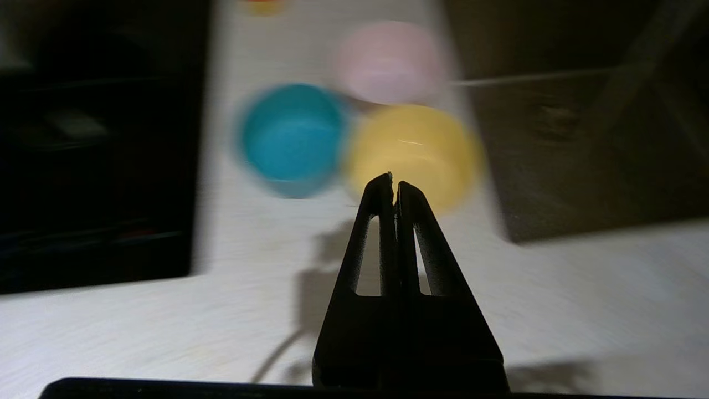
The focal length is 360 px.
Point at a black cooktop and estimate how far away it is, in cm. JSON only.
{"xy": [102, 101], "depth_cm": 44.1}
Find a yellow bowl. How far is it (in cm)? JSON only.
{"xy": [412, 142], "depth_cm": 40.6}
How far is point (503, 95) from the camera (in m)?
0.43
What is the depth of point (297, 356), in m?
0.31
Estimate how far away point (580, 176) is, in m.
0.38
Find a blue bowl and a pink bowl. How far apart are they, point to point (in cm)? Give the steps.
Blue bowl: at (289, 140), depth ≈ 40.6 cm
Pink bowl: at (390, 68), depth ≈ 45.7 cm
Gap across the image ≈ 15.5 cm
Depth gap = 45.7 - 40.6 = 5.1 cm
Total distance = √(gap across the image² + depth gap²) = √(15.5² + 5.1²) = 16.3 cm
